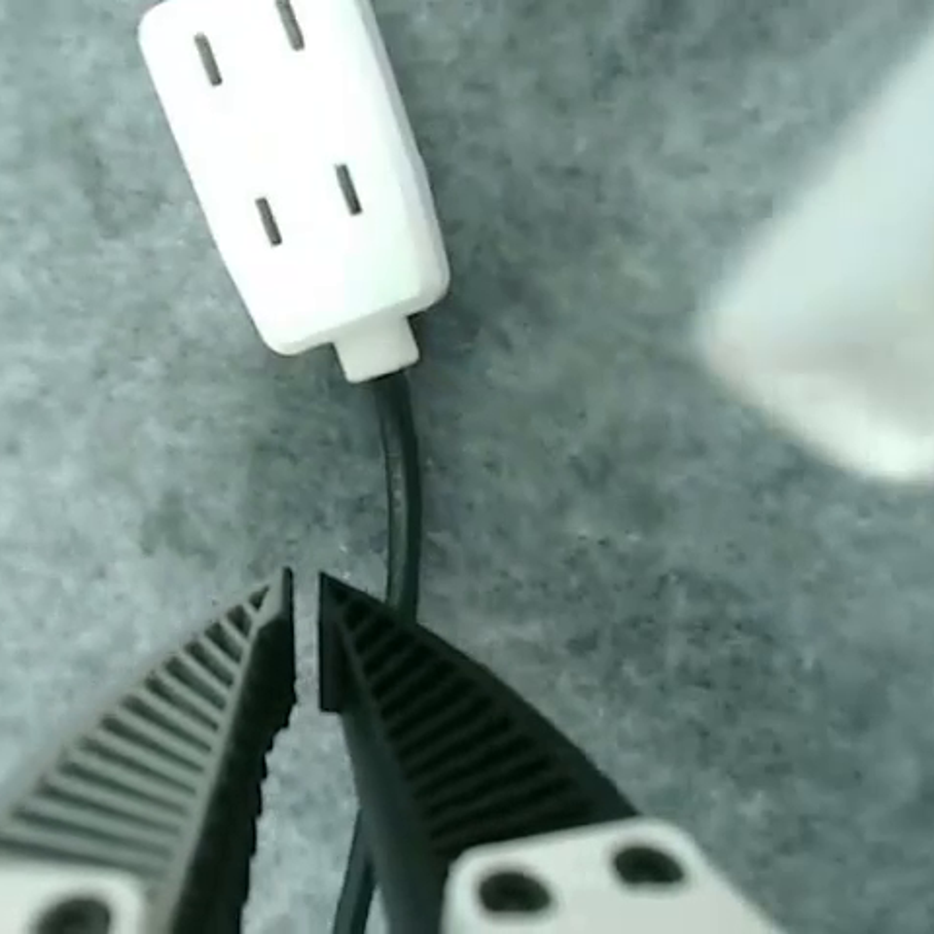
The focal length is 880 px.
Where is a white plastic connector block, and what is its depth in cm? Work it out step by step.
Location: (275, 88)
Edge pixels: (204, 211), (413, 142)
Size in the image = sqrt((413 - 204)^2 + (211 - 142)^2) = 220 px
Physical size: about 3.0 cm
Depth = focal length * physical size / size in the image = 880 * 3.0 / 220 = 12.0 cm
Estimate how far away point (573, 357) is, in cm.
13.4
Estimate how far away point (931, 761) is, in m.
0.129
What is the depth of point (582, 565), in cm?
13.5
